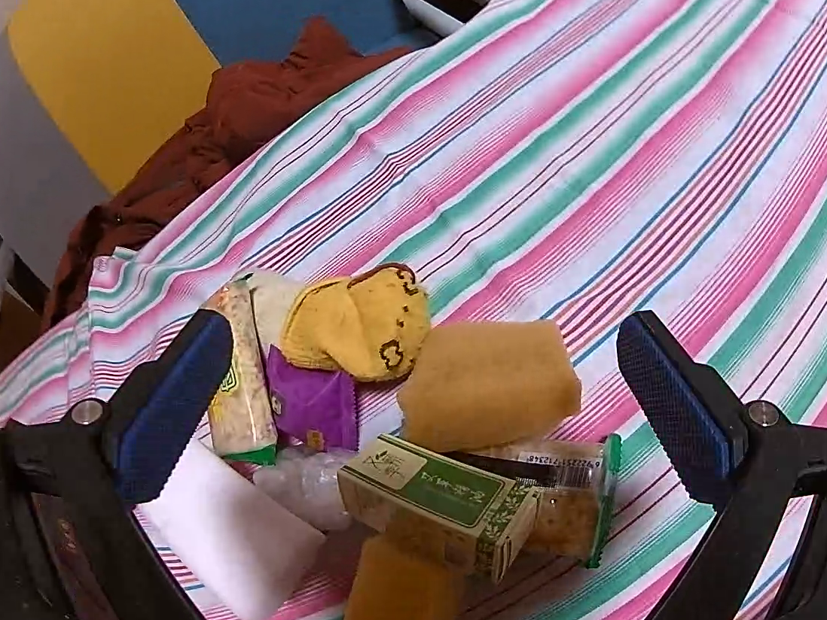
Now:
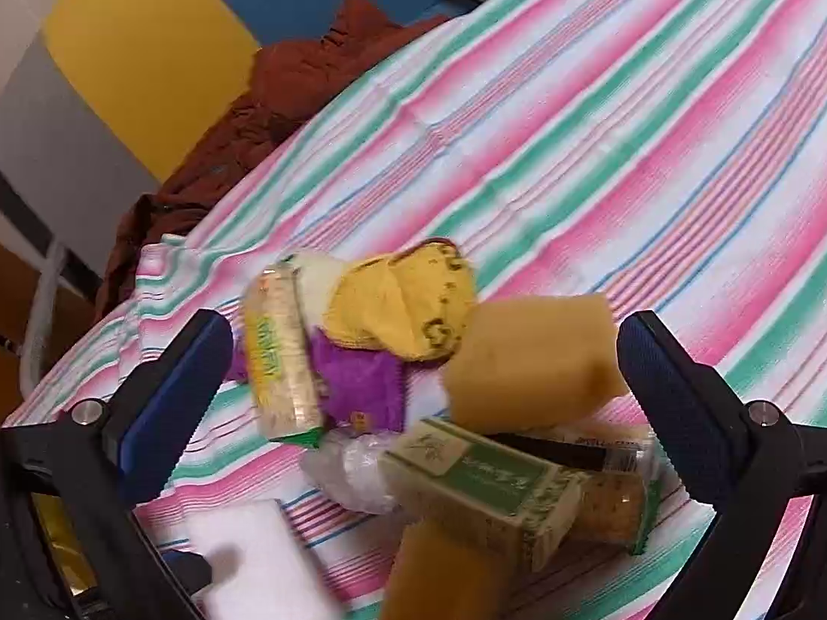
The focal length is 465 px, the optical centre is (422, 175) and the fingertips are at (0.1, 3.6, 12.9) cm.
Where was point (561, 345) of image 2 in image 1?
[515, 367]
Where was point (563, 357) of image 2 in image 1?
[517, 378]
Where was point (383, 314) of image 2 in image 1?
[341, 334]
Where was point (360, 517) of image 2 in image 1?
[317, 532]
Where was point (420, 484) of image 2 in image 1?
[379, 498]
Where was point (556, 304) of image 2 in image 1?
[509, 329]
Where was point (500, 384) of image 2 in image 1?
[456, 403]
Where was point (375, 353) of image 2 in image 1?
[330, 373]
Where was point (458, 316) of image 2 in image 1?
[413, 339]
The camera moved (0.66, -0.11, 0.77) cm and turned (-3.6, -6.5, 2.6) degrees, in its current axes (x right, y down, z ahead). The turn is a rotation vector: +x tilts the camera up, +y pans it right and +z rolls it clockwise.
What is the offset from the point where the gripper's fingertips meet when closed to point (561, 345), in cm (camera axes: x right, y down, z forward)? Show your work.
In image 1: (515, 367)
Lens distortion: too large to triangulate
Depth by eye ≈ 15.8 cm
Right of the camera ≈ 5.1 cm
Down from the camera ≈ 6.3 cm
Offset = (right, down, depth) − fingertips = (5.1, 6.3, 15.8) − (0.1, 3.6, 12.9) = (5.0, 2.7, 2.9) cm
If I closed now, would that point be between the fingertips? no
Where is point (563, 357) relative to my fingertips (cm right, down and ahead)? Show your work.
In image 1: (517, 378)
Lens distortion: too large to triangulate
Depth by eye ≈ 15.2 cm
Right of the camera ≈ 5.0 cm
Down from the camera ≈ 6.5 cm
Offset = (right, down, depth) − fingertips = (5.0, 6.5, 15.2) − (0.1, 3.6, 12.9) = (4.9, 2.9, 2.3) cm
If I closed now, would that point be between the fingertips? no
